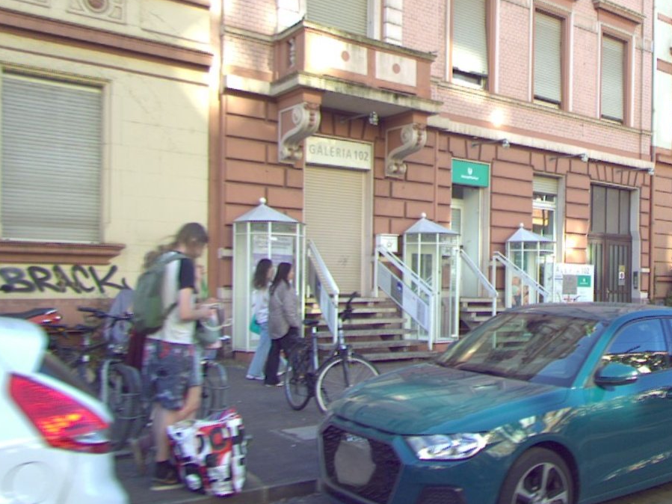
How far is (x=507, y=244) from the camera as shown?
51.9 feet

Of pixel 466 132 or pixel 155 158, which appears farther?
pixel 466 132

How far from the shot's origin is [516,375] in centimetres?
480

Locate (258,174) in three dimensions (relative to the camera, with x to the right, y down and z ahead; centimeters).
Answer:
(-123, -124, 1283)

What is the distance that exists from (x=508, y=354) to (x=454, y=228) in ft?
37.3

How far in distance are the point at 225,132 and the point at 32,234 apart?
3.22 metres

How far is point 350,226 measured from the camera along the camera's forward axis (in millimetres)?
14045

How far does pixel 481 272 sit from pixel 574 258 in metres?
2.85

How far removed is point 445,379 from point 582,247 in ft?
44.5

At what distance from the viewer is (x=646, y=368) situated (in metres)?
4.98

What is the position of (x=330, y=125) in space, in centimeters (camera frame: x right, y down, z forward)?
(-4, -217, 1357)

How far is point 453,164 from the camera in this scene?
15.3 meters

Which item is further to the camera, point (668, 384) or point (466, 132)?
point (466, 132)

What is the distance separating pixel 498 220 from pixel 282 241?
552cm

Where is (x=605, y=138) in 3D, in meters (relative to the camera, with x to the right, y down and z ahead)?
(6.73, -2.75, 17.84)

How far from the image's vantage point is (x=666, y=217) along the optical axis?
62.4 ft

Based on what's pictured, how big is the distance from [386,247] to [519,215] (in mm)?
3989

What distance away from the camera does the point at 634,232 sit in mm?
18659

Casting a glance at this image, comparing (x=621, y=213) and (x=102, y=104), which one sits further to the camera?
(x=621, y=213)

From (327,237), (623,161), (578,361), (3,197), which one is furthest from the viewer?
(623,161)

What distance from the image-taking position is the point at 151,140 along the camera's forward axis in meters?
12.0

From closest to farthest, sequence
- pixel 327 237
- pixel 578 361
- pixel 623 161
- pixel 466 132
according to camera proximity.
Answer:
1. pixel 578 361
2. pixel 327 237
3. pixel 466 132
4. pixel 623 161

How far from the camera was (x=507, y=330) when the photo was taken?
17.4 feet
